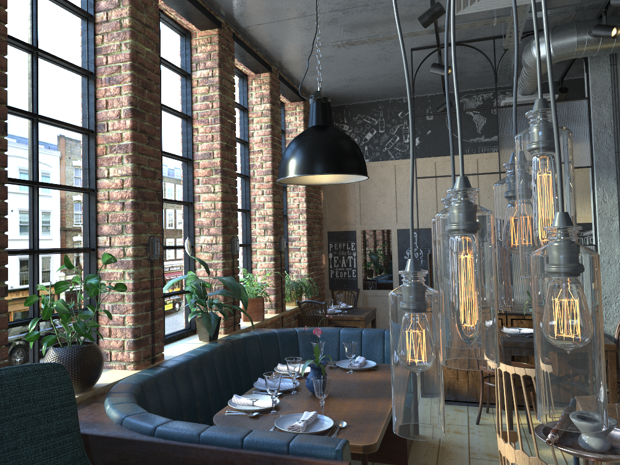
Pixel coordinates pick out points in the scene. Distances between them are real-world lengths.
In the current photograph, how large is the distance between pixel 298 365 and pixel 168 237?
1.47 m

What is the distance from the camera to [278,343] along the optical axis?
423cm

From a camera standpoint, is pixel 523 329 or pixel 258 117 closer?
pixel 523 329

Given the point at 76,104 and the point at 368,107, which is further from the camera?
the point at 368,107

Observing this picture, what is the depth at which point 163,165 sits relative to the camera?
387 cm

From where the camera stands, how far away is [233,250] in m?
4.26

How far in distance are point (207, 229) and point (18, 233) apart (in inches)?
69.9

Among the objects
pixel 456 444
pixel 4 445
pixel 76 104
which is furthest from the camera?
pixel 456 444

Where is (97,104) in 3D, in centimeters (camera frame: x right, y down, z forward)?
(-124, -74, 305)

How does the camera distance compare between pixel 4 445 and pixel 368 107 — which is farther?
pixel 368 107

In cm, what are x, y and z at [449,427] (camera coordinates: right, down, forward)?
(111, 156, 453)

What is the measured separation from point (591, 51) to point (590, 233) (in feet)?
8.95

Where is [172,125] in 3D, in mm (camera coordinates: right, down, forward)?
(-1036, -810, 4009)

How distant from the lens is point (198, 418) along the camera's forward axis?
3164 millimetres

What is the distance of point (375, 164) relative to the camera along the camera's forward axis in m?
7.09

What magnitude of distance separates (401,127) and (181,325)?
418 centimetres

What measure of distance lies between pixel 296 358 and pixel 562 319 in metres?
2.54

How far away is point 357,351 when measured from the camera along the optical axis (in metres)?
4.21

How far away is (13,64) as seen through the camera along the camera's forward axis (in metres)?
2.51

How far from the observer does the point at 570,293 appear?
70cm

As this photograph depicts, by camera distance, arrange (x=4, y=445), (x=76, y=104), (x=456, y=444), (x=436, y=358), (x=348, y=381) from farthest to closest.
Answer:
1. (x=456, y=444)
2. (x=348, y=381)
3. (x=76, y=104)
4. (x=4, y=445)
5. (x=436, y=358)

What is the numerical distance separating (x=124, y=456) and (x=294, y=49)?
404cm

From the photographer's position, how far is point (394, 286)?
276 inches
